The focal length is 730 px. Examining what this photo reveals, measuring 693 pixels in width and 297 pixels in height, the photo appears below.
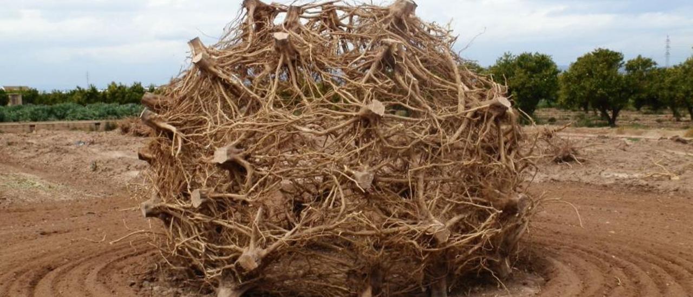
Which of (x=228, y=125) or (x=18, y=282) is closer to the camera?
(x=228, y=125)

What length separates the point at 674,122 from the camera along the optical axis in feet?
113

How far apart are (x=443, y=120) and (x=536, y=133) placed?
5.51ft

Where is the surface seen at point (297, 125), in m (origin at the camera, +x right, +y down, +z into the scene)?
(-0.41, -0.19, 6.07)

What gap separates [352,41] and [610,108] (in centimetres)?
2817

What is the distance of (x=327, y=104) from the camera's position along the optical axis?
625 centimetres

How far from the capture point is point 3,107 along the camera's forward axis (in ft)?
94.5

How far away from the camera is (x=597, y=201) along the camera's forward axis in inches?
474

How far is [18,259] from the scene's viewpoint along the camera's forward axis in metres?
8.20

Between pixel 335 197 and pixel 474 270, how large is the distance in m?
1.84

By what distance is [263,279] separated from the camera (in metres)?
6.46

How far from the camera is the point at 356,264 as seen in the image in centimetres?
610

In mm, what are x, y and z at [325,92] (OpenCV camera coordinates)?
(-203, -544, 7074)

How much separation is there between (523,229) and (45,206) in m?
8.08

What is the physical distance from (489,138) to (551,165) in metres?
9.14

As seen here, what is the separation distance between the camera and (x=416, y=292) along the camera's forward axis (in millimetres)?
6707

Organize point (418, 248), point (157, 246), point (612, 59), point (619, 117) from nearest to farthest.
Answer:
1. point (418, 248)
2. point (157, 246)
3. point (612, 59)
4. point (619, 117)

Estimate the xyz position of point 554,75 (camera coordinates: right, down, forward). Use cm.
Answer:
(1016, -355, 3553)

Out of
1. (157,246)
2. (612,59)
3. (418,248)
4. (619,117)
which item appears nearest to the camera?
(418,248)

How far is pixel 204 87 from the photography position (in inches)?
267

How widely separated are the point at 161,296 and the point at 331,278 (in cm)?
179

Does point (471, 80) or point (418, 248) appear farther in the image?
point (471, 80)

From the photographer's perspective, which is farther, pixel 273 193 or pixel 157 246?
pixel 157 246
